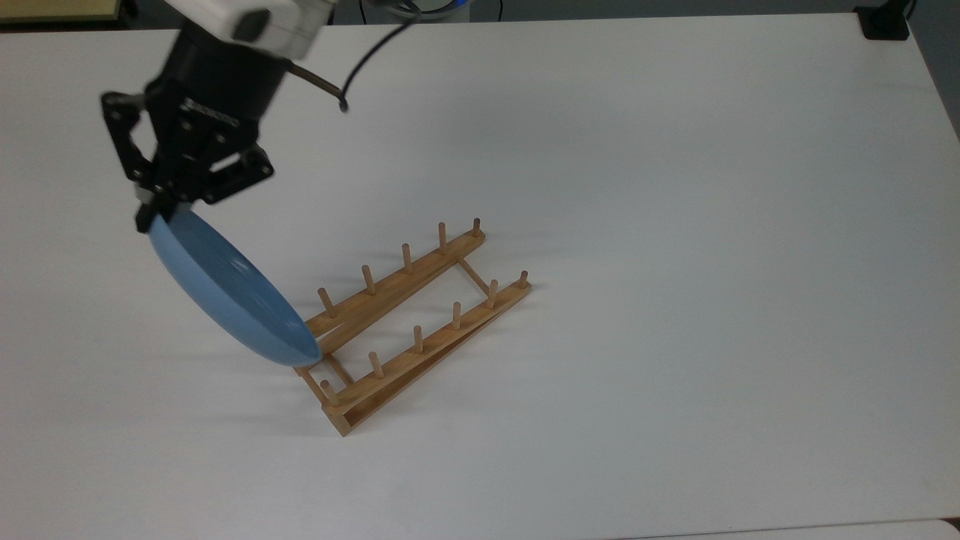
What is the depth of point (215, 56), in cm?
44.2
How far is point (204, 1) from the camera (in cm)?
38.2
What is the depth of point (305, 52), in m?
0.472
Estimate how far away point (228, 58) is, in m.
0.443
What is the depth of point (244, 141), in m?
0.509
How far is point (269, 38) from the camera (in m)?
0.433
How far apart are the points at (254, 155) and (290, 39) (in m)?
0.113
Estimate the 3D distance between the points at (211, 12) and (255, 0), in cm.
2.8
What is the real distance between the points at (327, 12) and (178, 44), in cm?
10.3
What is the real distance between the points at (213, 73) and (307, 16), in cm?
7.3
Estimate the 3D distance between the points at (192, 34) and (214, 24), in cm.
7.0
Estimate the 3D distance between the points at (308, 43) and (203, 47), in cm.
6.8
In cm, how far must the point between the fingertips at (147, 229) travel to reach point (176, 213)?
2.8
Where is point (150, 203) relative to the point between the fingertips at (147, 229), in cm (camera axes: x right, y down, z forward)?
1.2, -1.8, -1.9
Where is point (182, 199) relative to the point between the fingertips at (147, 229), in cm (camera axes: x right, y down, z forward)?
3.5, -2.2, -1.5
